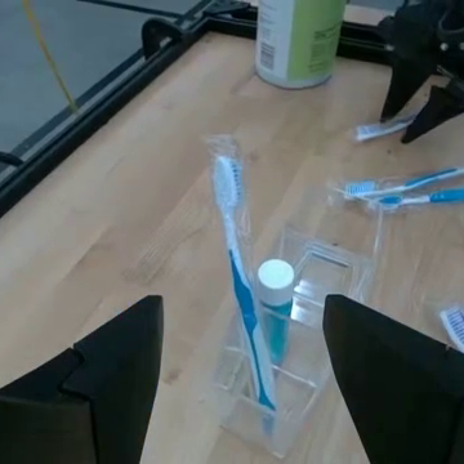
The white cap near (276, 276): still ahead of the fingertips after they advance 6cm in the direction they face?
Yes.
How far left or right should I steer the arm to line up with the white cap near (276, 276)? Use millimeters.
Right by 35mm.
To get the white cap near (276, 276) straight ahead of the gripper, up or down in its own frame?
Down.
